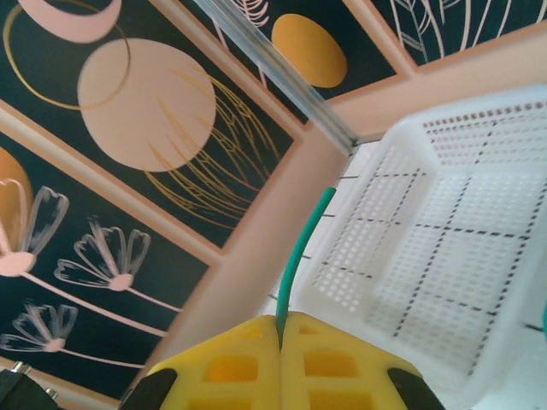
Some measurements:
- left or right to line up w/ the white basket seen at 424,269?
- right
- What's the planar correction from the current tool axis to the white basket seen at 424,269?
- right by 201 mm and down by 204 mm
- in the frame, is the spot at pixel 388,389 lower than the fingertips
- yes
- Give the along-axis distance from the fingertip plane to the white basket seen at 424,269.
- about 303 mm
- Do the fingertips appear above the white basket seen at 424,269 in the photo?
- no
